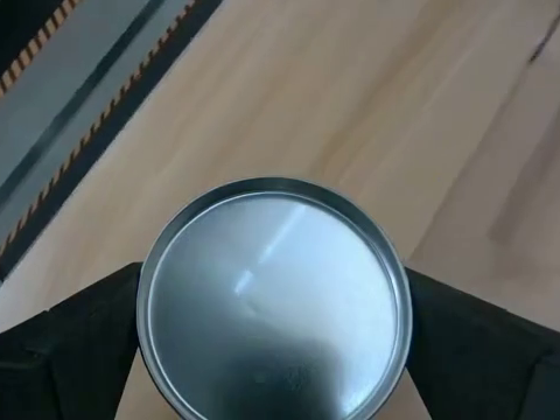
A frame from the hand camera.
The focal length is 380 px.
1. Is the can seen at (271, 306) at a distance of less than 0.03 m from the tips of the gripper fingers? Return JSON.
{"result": true}
